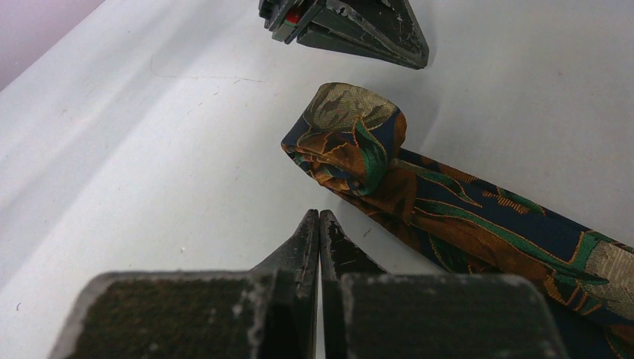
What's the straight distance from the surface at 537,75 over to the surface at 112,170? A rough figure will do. About 31 centimeters.
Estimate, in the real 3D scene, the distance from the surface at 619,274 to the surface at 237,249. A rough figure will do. Estimated: 17 centimeters.
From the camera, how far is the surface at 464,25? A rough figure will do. 23 centimeters from the camera.
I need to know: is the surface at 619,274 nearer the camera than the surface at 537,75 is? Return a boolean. true
